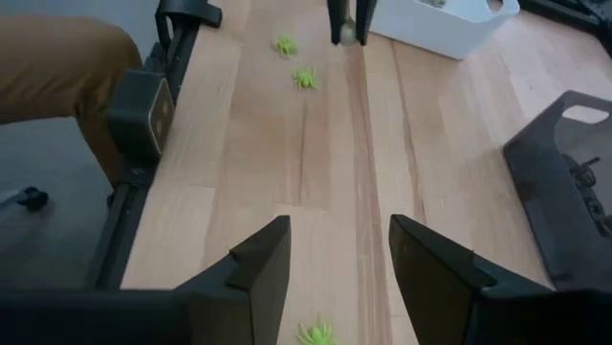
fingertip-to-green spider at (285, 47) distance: 27.8 centimetres.
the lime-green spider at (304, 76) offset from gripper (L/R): 1.3 centimetres to the left.
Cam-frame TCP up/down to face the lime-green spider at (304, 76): Up.
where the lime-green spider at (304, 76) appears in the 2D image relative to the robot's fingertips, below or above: Above.
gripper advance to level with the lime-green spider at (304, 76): 24.6 centimetres.
